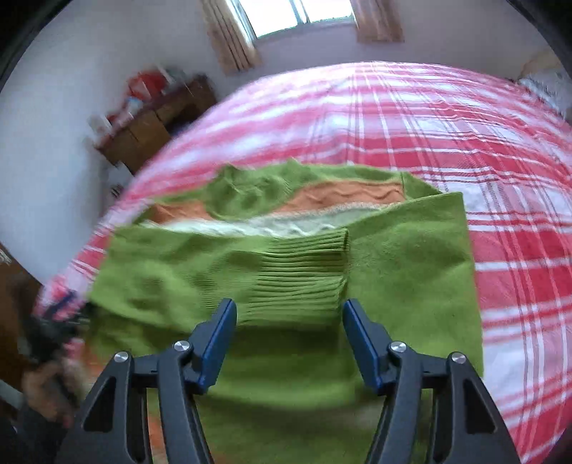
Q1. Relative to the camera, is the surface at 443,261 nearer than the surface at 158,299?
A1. Yes.

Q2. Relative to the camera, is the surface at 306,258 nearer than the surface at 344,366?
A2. No.

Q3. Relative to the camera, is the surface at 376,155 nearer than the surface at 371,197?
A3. No.

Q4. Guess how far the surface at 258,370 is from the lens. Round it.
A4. 0.12 m.

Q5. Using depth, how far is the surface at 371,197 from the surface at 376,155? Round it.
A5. 0.09 m.

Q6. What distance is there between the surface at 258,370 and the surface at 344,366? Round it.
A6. 0.05 m.

